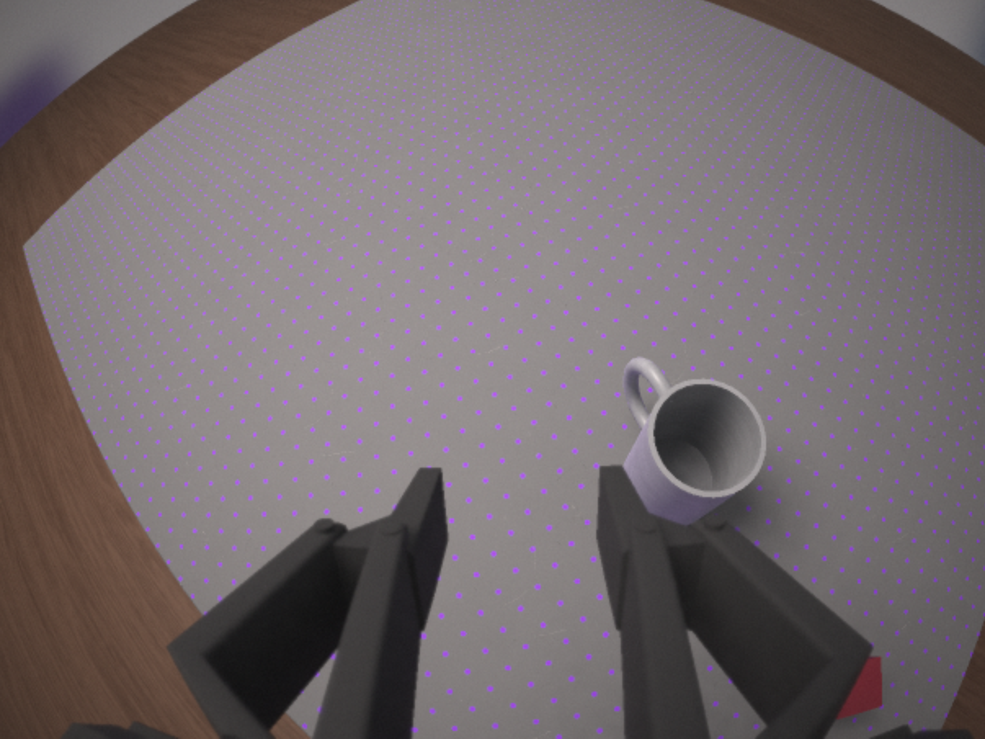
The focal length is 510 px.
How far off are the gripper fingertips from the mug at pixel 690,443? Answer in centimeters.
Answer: My estimate: 22.7 cm.
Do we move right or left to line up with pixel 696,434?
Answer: For pixel 696,434, it's right.
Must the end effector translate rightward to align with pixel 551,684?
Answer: Yep
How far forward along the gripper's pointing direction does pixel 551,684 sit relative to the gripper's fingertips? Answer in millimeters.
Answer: Around 85 mm forward.
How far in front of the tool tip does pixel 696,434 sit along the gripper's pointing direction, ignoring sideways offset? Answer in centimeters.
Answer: Pixel 696,434 is 17.3 cm ahead.
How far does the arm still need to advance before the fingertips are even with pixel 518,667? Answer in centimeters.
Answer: Pixel 518,667 is 9.2 cm ahead.
